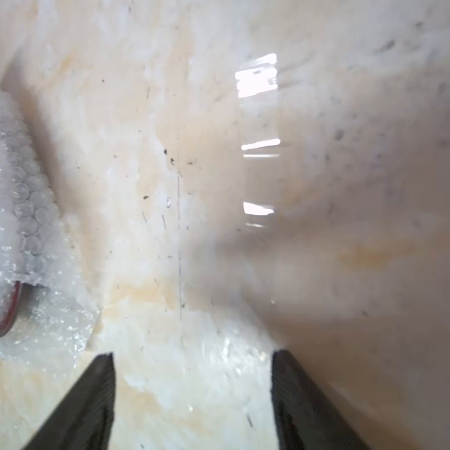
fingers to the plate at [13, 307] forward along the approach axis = 8 cm.
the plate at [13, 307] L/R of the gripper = Left.
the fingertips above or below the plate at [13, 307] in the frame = Below.
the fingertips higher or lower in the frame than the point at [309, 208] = Lower.
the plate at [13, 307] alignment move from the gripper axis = 11 cm to the left and 4 cm down.
